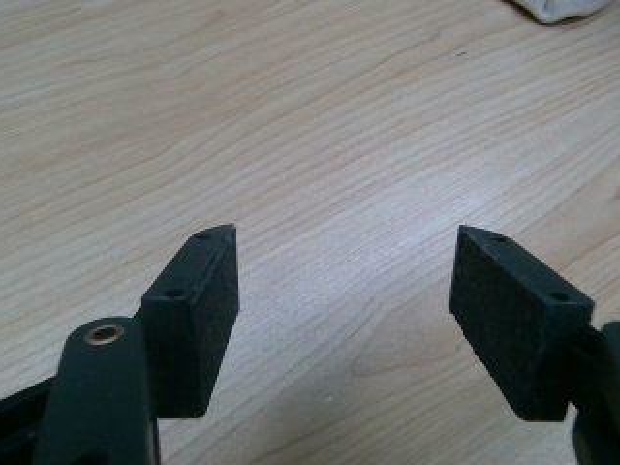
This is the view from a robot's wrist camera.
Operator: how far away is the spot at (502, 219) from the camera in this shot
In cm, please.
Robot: 16.6 centimetres
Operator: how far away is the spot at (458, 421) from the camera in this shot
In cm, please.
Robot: 12.6 centimetres
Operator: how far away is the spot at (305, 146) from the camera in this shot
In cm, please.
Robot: 19.2 centimetres
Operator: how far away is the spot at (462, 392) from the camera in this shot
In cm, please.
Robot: 13.1 centimetres
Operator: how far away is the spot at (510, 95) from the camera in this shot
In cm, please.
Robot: 20.6 centimetres
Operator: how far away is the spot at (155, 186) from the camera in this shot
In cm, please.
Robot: 18.2 centimetres
